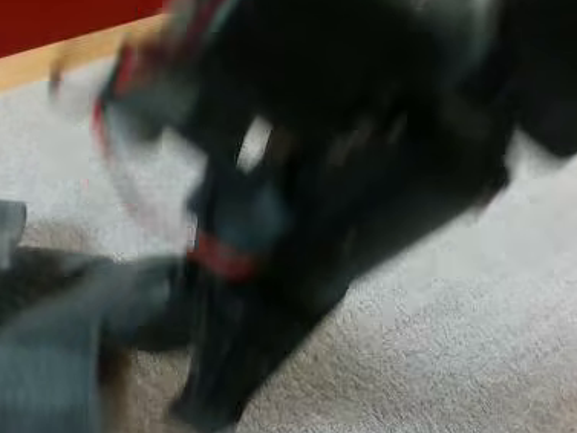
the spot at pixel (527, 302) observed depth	52 centimetres
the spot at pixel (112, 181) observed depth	57 centimetres
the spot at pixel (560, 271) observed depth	54 centimetres
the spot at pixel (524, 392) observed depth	47 centimetres
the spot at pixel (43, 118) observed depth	61 centimetres
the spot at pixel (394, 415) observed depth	46 centimetres
